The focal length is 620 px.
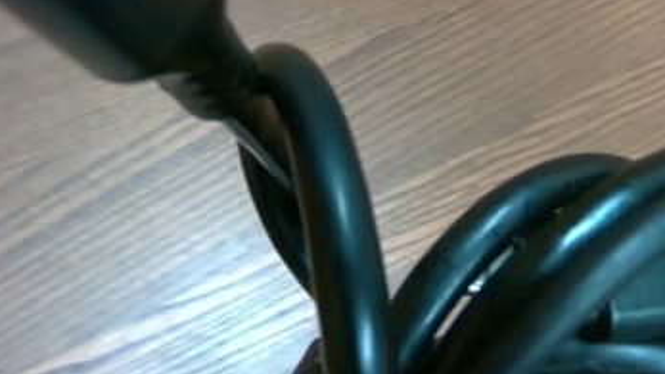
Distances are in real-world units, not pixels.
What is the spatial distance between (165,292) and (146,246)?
0.032 meters

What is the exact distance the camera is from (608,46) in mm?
540

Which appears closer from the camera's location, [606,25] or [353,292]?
[353,292]

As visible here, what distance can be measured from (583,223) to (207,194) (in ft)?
1.212

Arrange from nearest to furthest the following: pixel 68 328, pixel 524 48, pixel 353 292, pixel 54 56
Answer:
1. pixel 353 292
2. pixel 68 328
3. pixel 54 56
4. pixel 524 48

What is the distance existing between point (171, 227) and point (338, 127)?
1.182 feet

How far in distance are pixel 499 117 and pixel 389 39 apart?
109mm

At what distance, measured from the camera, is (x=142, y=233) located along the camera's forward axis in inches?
16.23

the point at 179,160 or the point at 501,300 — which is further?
the point at 179,160

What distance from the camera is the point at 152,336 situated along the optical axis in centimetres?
39.1

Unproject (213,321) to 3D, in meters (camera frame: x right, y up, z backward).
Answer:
(-0.072, -0.083, -0.400)

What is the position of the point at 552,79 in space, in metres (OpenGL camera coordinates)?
(0.189, 0.092, -0.514)

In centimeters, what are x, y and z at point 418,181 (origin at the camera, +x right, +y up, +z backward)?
(6.5, 0.4, -45.8)

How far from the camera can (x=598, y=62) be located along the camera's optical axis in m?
0.531

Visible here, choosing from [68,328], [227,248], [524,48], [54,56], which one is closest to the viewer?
[68,328]

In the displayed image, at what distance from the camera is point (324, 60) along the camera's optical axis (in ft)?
1.581

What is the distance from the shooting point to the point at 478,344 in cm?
7.5

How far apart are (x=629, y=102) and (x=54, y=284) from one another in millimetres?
464

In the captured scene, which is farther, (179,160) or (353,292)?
(179,160)

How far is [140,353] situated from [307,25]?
10.44 inches

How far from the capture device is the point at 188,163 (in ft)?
1.423

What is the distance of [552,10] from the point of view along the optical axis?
0.542 meters

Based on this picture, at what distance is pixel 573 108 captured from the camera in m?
0.507
